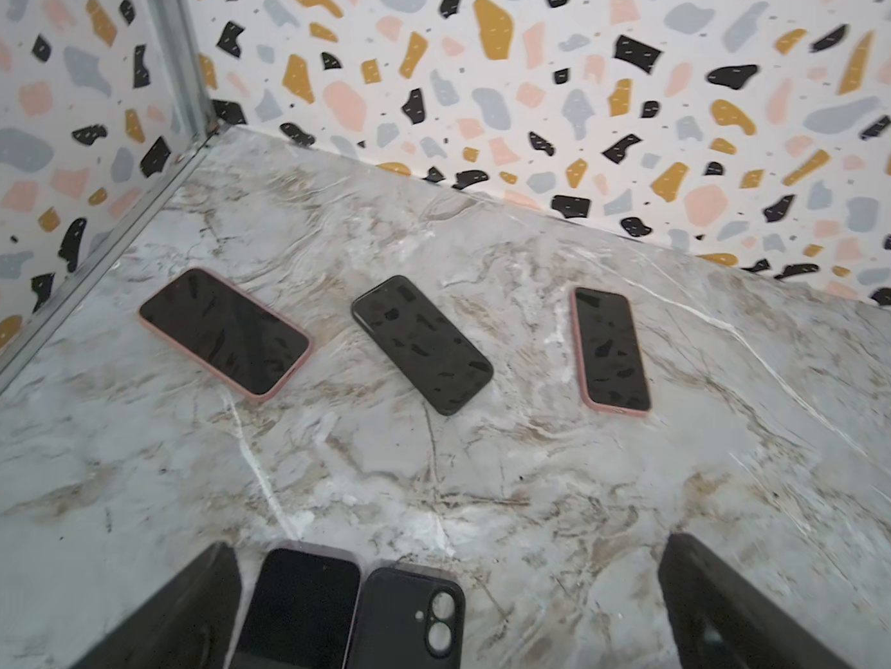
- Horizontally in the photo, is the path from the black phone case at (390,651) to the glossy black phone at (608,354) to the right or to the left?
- Right.
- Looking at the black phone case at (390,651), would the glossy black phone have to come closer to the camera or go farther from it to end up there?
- Closer.
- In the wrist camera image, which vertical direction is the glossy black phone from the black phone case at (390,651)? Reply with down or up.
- Up.
